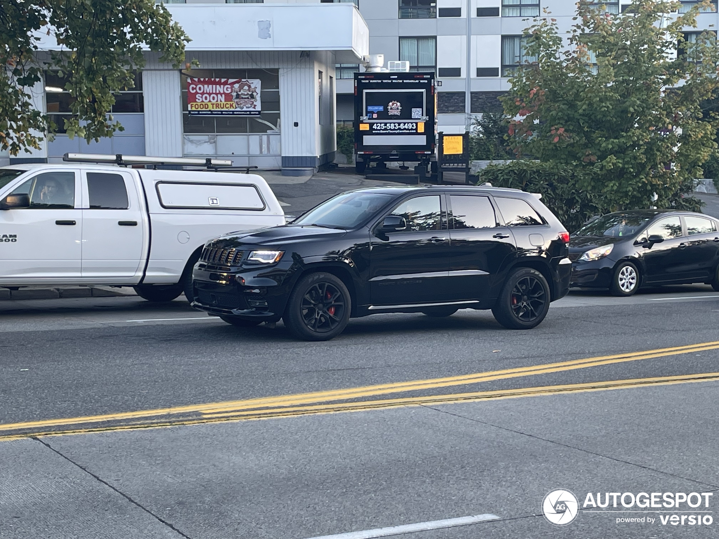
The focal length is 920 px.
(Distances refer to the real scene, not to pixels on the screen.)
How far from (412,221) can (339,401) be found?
3.91 m

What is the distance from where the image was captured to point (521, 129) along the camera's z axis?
21.9 metres

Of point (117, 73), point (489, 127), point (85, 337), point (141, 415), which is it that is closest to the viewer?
point (141, 415)

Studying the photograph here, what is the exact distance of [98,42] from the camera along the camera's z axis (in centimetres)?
1402

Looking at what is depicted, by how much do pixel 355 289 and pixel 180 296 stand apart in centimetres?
589

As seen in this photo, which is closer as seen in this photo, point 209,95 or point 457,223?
point 457,223

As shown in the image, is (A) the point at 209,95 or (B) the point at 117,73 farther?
(A) the point at 209,95

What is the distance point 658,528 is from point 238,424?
123 inches

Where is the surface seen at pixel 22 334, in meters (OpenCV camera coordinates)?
(-3.90, 0.75, 10.59)

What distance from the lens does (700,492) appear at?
521 centimetres

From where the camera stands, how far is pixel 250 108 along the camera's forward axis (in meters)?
30.5

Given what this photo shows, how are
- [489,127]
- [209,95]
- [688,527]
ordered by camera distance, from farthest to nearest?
[489,127] > [209,95] > [688,527]

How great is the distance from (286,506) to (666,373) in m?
5.14

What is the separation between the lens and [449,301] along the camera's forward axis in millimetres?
11047

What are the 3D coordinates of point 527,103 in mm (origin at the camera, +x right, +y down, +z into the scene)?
(3968, -3918, 21594)

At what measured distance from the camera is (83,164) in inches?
506

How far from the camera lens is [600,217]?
59.1 feet

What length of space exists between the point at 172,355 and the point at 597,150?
1426 cm

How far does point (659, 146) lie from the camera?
68.4 feet

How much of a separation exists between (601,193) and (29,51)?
1358cm

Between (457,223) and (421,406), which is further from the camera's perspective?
(457,223)

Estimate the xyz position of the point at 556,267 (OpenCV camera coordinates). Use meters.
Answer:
(2.56, -0.03, 11.87)

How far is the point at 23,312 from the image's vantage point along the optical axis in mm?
12797
